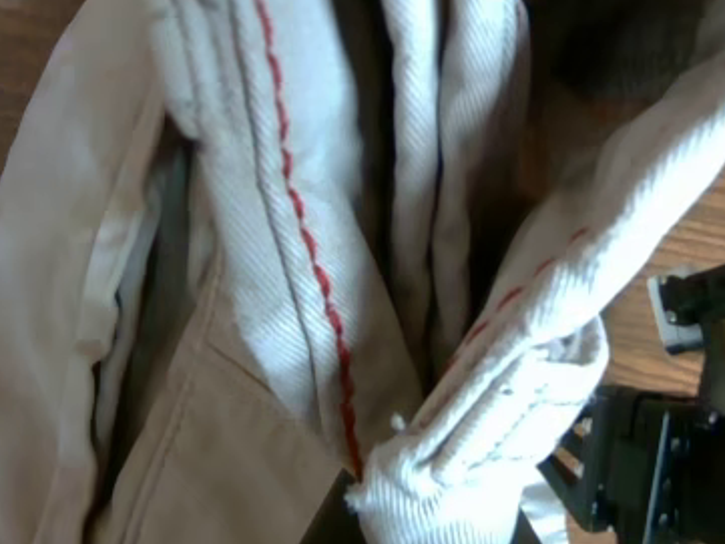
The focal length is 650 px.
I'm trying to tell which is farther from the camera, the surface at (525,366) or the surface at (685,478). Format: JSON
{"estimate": "surface at (685,478)"}

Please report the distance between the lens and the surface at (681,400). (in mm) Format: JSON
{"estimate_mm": 286}

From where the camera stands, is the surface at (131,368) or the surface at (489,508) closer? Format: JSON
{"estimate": "surface at (489,508)"}

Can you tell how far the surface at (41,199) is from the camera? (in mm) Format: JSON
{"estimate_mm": 246}

